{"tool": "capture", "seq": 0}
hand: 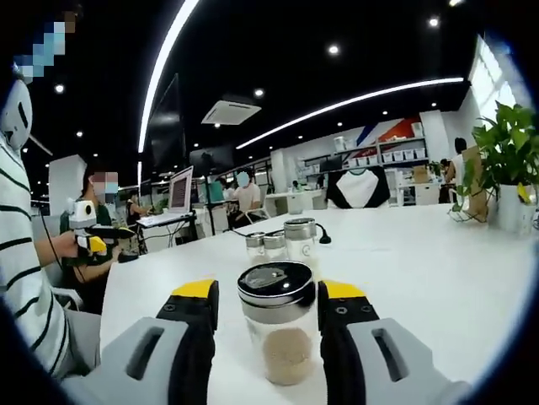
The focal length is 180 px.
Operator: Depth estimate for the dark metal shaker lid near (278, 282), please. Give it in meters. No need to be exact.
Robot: Somewhere near 0.1m.
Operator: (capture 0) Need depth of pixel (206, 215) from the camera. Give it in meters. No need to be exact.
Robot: Roughly 2.1m.
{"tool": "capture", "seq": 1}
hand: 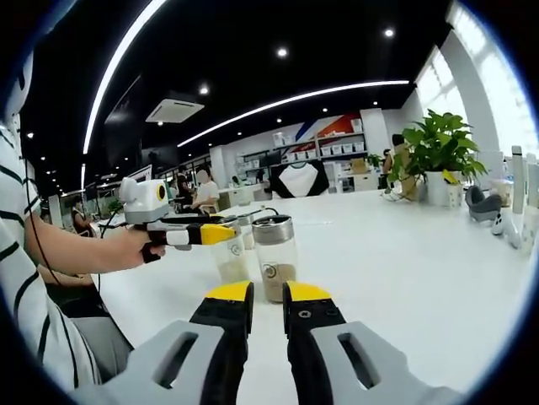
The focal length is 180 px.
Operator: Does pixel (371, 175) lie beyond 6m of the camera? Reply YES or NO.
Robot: NO
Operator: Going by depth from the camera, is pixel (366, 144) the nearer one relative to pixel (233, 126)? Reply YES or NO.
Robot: YES
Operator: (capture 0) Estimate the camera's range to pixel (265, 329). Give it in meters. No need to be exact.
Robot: Somewhere near 0.1m.
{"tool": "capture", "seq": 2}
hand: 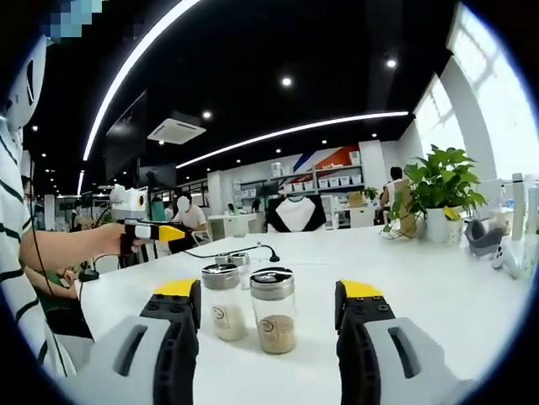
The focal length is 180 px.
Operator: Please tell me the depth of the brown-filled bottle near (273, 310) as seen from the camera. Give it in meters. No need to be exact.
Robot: Approximately 0.2m.
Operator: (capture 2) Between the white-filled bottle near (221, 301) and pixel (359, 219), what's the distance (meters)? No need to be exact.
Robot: I'd say 2.8m.
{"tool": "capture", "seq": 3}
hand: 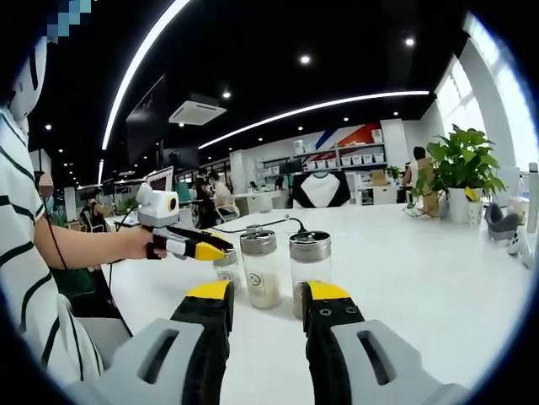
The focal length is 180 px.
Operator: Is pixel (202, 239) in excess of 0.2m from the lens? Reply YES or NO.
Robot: YES
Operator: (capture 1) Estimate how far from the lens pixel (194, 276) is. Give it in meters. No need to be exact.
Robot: Somewhere near 0.3m.
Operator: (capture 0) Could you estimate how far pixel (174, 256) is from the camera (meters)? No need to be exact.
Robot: 0.5m or so.
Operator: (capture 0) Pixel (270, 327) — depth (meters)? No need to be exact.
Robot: Maybe 0.1m.
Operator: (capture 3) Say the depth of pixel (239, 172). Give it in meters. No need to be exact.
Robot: Somewhere near 5.7m.
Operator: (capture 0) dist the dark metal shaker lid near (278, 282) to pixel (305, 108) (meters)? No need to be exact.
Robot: About 4.5m, straight-line.
